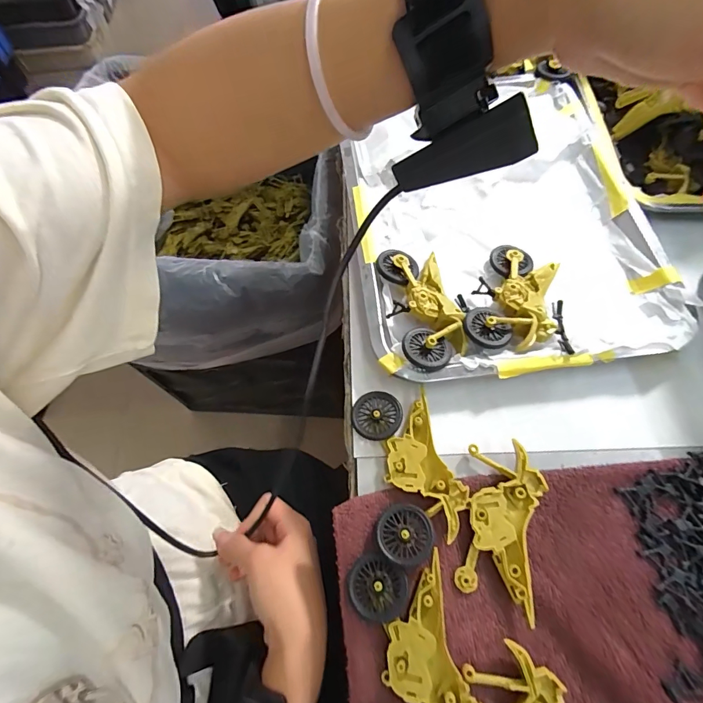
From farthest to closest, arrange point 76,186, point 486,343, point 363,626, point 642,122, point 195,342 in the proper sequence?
point 195,342
point 642,122
point 486,343
point 363,626
point 76,186

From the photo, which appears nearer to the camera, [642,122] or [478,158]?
[478,158]

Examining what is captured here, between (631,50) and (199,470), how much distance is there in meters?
0.465

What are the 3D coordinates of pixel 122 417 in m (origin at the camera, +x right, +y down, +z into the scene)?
(-0.638, 0.183, 1.130)

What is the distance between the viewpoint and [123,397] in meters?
1.121

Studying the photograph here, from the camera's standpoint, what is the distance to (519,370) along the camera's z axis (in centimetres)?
30.4

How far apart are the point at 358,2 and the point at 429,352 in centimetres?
21.1

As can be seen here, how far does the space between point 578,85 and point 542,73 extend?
4.2 centimetres

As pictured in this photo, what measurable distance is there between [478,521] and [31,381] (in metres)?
0.289

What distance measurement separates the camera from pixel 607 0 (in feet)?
0.462

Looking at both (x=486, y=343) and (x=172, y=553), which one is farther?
(x=172, y=553)

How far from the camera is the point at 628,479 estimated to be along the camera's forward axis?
0.281 m

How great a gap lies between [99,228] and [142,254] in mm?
27

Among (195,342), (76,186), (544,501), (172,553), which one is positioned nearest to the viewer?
(76,186)

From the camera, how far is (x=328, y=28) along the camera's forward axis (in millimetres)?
174

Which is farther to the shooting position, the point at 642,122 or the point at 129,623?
the point at 642,122

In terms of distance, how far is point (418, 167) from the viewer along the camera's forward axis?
0.211 m

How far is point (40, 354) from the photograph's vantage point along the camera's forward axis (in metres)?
0.227

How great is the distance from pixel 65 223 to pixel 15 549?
14.5cm

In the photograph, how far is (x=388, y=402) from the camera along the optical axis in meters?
0.310

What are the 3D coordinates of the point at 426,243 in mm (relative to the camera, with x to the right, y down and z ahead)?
(71, -103, 381)

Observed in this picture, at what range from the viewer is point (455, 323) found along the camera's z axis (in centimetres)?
31.8

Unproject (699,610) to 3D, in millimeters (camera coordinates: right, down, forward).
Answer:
(215, 160, 247)
